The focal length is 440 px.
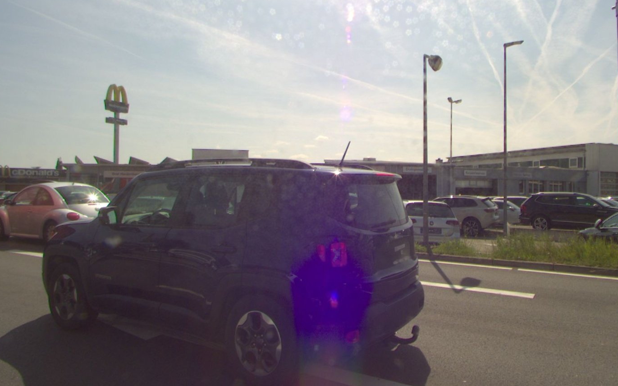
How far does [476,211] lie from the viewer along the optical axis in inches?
763

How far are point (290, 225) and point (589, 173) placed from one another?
52378 millimetres

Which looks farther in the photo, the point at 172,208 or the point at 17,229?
the point at 17,229

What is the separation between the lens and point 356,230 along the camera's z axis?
3.18 m

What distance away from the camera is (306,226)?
3.16m

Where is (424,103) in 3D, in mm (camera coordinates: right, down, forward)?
(2468, -1826, 9245)

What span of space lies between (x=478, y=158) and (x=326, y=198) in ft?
214

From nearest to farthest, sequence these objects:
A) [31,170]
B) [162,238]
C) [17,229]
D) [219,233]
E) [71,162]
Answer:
[219,233] < [162,238] < [17,229] < [71,162] < [31,170]

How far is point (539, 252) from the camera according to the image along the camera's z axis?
800 centimetres

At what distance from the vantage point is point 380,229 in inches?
131

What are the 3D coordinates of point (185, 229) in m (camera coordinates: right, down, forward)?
(-1.01, 0.29, 3.71)

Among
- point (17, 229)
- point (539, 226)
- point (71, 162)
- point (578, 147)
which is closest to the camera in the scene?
point (17, 229)

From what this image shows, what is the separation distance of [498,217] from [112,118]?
4750 cm

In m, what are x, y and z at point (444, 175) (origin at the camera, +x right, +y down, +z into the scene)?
(12.21, -1.52, 39.09)

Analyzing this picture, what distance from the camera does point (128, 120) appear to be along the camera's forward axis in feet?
182

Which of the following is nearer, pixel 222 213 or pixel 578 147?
pixel 222 213

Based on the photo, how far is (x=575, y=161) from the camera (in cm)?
5224

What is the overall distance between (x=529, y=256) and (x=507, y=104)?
12896 millimetres

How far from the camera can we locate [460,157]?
67178mm

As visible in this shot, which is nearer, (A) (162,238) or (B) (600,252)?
(A) (162,238)

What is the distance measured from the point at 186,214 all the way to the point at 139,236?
0.51 meters

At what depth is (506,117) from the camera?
18.7 metres

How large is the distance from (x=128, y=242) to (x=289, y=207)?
1671 millimetres
